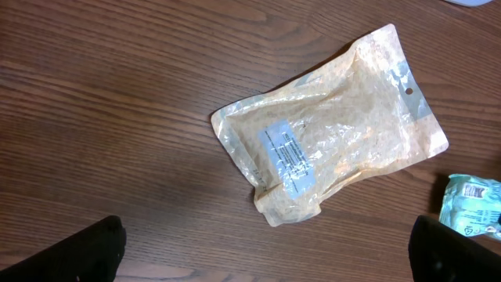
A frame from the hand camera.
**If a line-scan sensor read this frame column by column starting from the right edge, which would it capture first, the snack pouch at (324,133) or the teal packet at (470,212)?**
The teal packet

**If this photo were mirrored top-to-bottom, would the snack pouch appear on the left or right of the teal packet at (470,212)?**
Left

